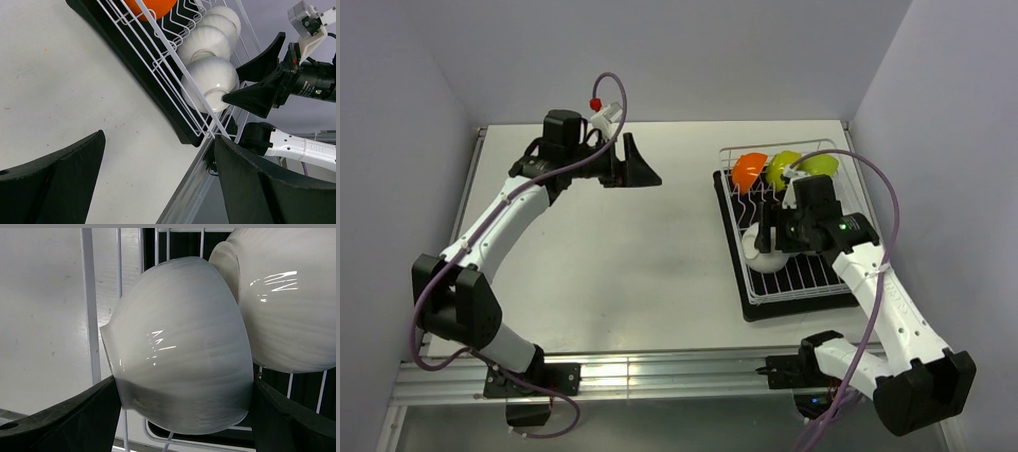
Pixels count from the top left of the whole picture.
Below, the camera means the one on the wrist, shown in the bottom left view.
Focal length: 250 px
What gripper opening do I need for the white bowl near <182, 345>, in centimetres? Digits only. -> 7.3
